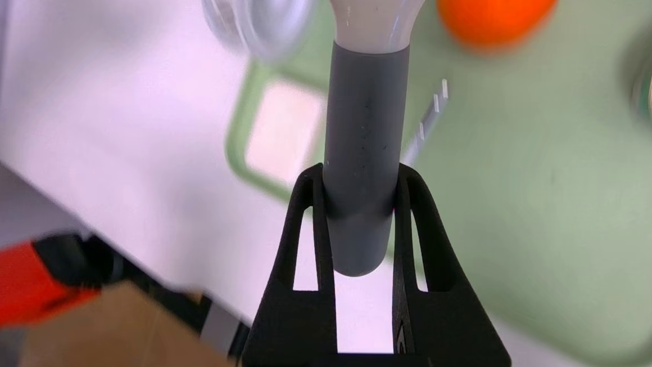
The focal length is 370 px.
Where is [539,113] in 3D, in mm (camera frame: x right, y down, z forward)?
(159, -52, 275)

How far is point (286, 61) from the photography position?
1.142 ft

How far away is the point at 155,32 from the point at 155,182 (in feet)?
0.559

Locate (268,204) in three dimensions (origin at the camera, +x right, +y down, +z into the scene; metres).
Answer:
(-0.056, 0.021, 0.358)

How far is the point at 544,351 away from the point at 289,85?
30.6 cm

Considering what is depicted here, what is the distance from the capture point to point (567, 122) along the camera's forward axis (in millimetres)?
269

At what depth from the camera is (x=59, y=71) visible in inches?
18.65

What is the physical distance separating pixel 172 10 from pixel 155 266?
0.945 ft

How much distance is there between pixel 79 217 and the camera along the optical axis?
1.526 ft

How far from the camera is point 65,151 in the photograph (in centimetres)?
46.9

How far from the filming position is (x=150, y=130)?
417mm

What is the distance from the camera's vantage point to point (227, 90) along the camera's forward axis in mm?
380

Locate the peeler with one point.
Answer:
(366, 100)

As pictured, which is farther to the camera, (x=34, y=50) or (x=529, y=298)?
(x=34, y=50)

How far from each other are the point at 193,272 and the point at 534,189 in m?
0.338

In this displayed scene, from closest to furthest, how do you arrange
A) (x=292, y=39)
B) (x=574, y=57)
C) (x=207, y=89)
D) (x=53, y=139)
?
(x=574, y=57)
(x=292, y=39)
(x=207, y=89)
(x=53, y=139)

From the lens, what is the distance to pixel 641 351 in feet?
0.829

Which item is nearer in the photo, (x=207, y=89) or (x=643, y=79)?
(x=643, y=79)
